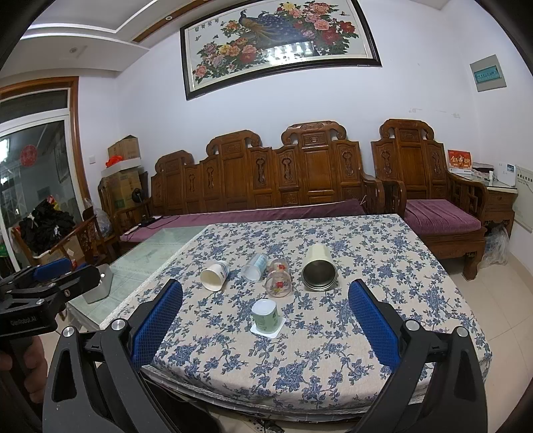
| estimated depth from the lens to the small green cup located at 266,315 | 37.0 cm. |
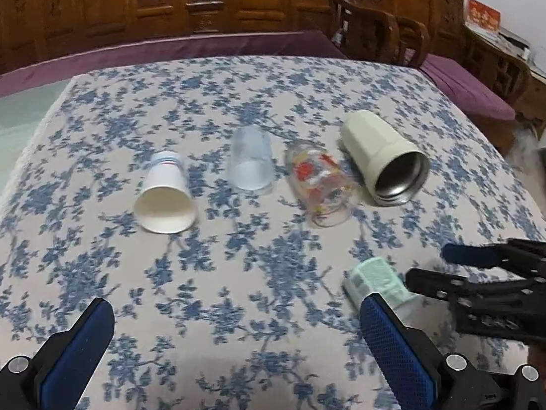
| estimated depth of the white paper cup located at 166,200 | 32.4 cm. |
